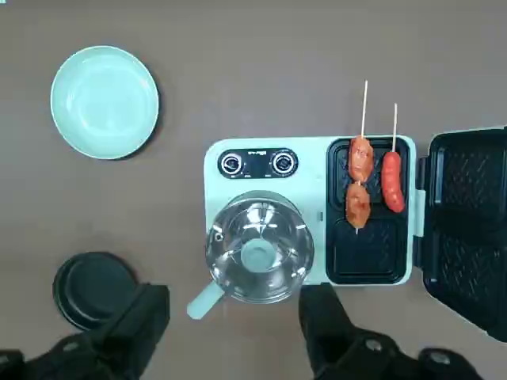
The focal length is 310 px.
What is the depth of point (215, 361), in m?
0.619
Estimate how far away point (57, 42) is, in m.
0.558
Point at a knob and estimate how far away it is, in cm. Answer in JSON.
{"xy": [231, 164], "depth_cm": 51.1}
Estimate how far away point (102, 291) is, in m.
0.607
